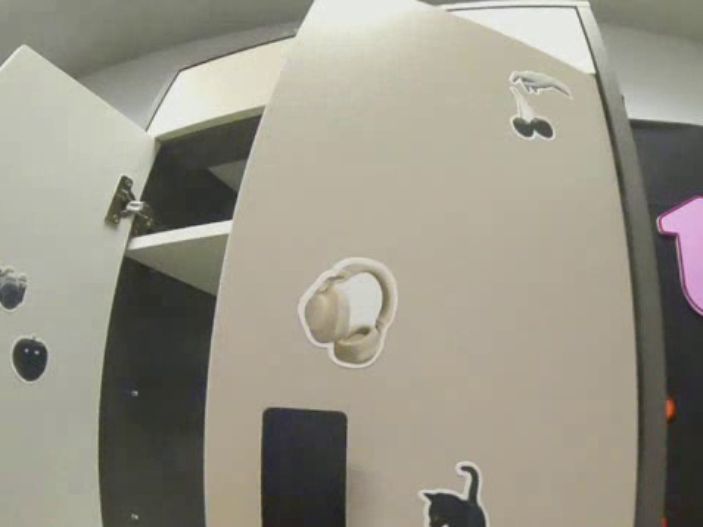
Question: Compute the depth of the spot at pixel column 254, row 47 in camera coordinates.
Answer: 584 millimeters

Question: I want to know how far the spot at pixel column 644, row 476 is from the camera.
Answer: 218 millimeters

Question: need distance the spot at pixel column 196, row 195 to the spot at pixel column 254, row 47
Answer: 242 millimeters

